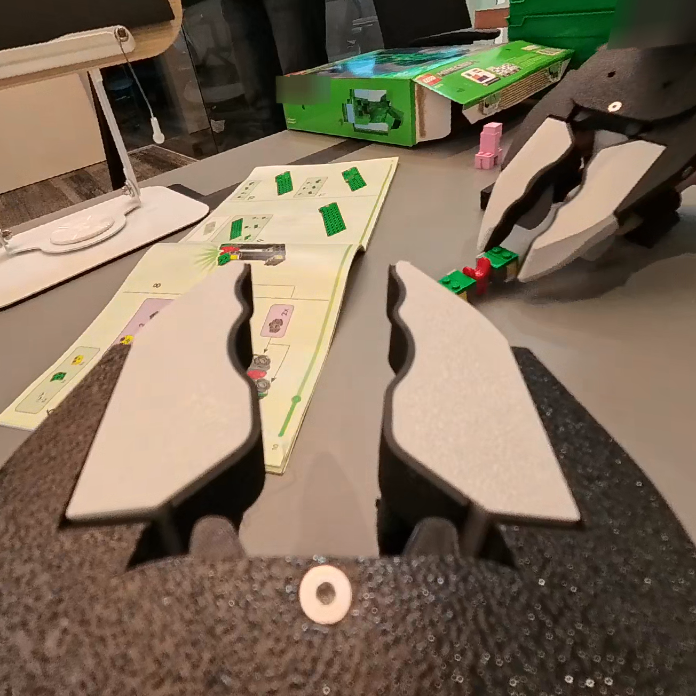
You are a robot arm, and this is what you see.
**What's the 3D distance the spot at <676, 331> to the spot at <275, 477>?**
About 21.3 cm.

**how far away is the spot at <672, 453> from the camera in this shot**
About 18.4 cm.

**camera distance: the spot at <648, 93> less than the spot at <245, 134>? (yes/no)**
Yes.

**For this image, determine the depth of the spot at <275, 477>.**
About 19.4 cm.

**how far away is the spot at <328, 143> from the camera in this shot**
About 56.3 cm.

**Does the spot at <40, 228> or the spot at <676, 331> sit farther from the camera?**
The spot at <40, 228>.

